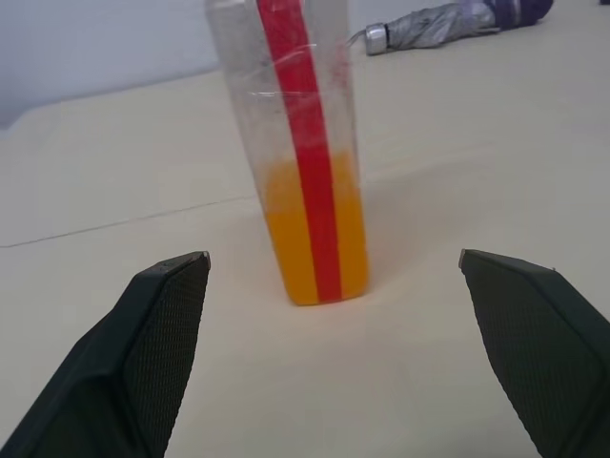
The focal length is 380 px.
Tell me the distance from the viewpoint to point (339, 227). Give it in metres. 0.155 m
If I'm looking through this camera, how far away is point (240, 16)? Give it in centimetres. 10.8 cm
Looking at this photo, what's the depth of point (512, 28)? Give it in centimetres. 49.7 cm
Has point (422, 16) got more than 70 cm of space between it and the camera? no
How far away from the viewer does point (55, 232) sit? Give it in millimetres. 285 mm
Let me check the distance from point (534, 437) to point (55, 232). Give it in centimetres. 32.1 cm
